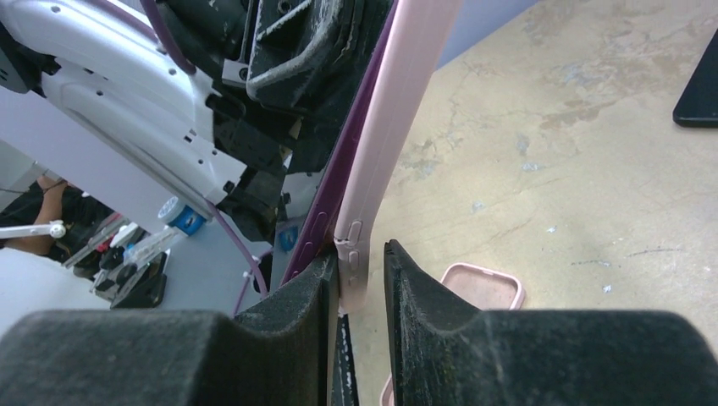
In this photo, of the surface at (543, 206) and the surface at (651, 271), the one closer to the camera is the surface at (651, 271).
Seen from the camera, the surface at (415, 161) lies at a depth of 51.1 centimeters.
In terms of distance to the camera, between the surface at (696, 164) and the surface at (427, 193) the larger belongs to the surface at (427, 193).
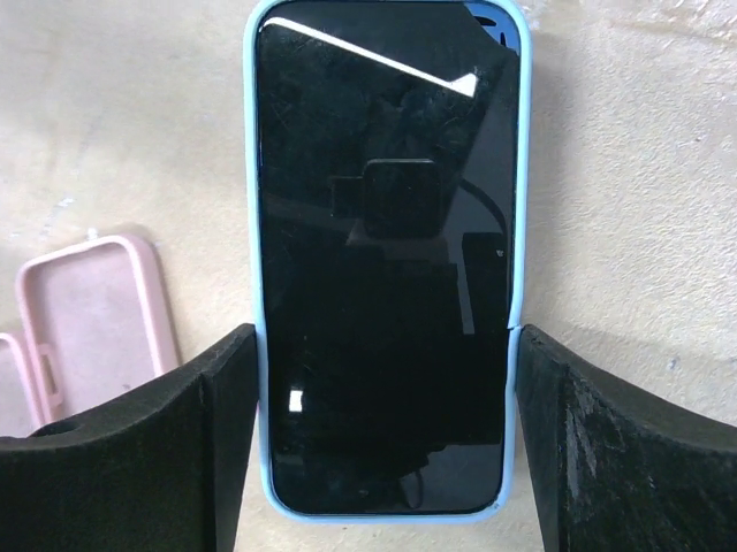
In this photo, of the surface at (145, 442) and the surface at (220, 73), the one closer to the camera is the surface at (145, 442).
Seen from the camera, the surface at (553, 228) lies at a depth of 15.2 centimeters.
In terms of distance to the camera, between the surface at (458, 38) and the surface at (538, 270) the larger belongs to the surface at (538, 270).
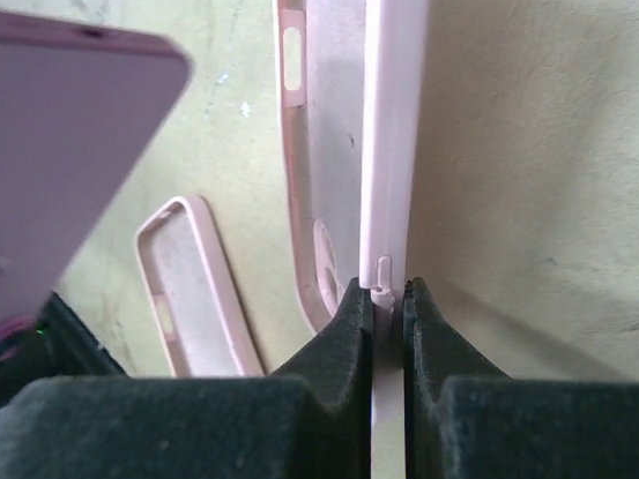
In this photo, of the surface at (0, 58) and the surface at (235, 87), the one closer to the camera is the surface at (0, 58).
Seen from the camera, the surface at (111, 381) lies at a depth of 3.7 centimeters.
In terms of distance to the camera, between the surface at (95, 217) and the surface at (74, 344) the larger belongs to the surface at (74, 344).
